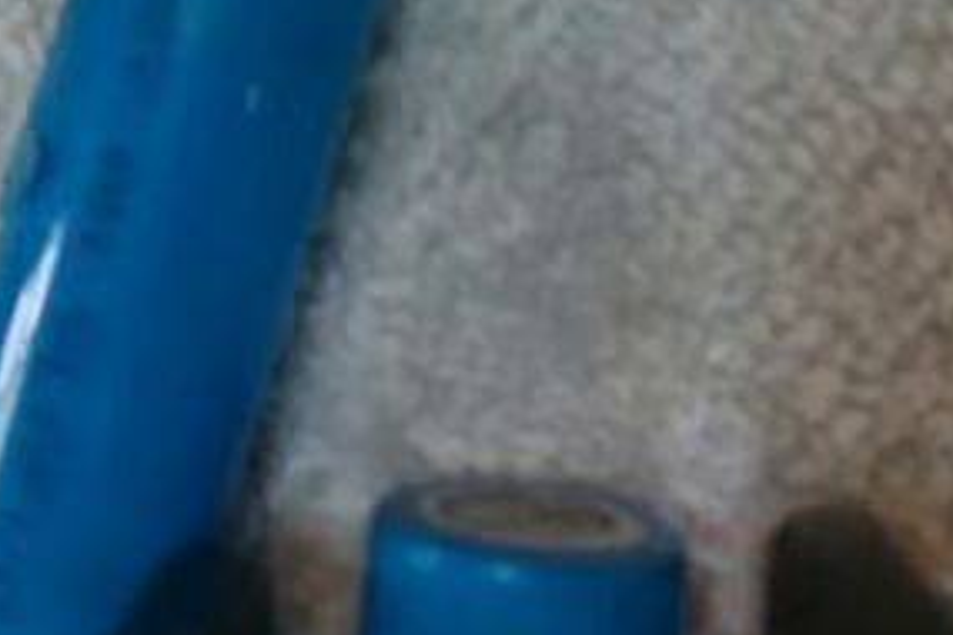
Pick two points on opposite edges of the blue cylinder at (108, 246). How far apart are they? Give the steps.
Physical size ≈ 1.6 cm
Endpoints: (4, 216), (289, 299)
Apparent size = √((289 − 4)² + (299 − 216)²) = 297 px
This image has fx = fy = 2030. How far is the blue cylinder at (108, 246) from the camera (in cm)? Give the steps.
Distance from the camera = focal length × physical size ÷ apparent size = 2030 × 1.6 ÷ 297 = 10.9 cm
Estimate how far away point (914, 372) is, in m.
0.109
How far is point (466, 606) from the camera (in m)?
0.090
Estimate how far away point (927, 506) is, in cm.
10.9
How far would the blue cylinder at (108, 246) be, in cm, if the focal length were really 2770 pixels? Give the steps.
Distance from the camera = focal length × physical size ÷ apparent size = 2770 × 1.6 ÷ 297 = 14.9 cm
